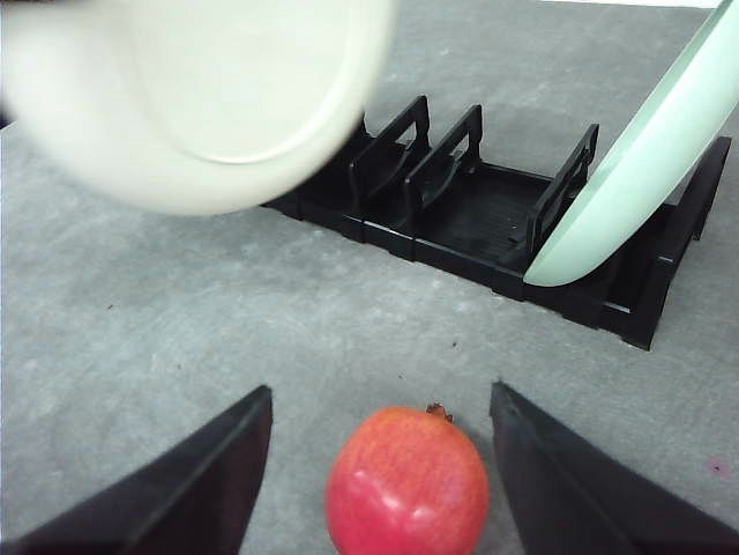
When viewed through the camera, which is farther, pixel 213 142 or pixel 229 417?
pixel 213 142

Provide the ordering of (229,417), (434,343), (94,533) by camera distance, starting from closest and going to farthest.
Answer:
(94,533) → (229,417) → (434,343)

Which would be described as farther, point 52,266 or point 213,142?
point 52,266

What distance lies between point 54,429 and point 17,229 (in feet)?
0.968

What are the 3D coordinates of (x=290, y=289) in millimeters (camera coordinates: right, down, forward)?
(-72, 11, 420)

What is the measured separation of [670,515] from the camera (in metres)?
0.072

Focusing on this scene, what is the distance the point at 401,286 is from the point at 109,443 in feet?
0.755

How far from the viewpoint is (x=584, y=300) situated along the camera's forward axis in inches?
12.91

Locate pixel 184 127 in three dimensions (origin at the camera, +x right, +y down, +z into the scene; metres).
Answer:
(-0.101, -0.077, 0.271)

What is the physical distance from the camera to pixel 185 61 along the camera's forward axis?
263 mm

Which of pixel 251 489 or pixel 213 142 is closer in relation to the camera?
pixel 251 489

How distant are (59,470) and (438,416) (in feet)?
0.874

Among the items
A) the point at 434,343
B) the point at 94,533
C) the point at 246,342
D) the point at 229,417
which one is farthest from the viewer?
the point at 246,342

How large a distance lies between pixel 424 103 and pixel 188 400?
0.969 ft

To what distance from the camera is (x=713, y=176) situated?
0.305 meters

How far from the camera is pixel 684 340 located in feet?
1.055

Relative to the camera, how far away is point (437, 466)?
0.231 meters

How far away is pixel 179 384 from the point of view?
0.378m

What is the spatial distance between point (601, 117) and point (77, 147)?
1.418 ft

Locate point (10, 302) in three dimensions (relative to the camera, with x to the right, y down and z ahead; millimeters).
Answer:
(-339, 24, 482)

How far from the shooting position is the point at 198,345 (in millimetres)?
400

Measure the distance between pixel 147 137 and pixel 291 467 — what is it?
0.203 m

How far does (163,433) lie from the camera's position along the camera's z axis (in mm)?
353
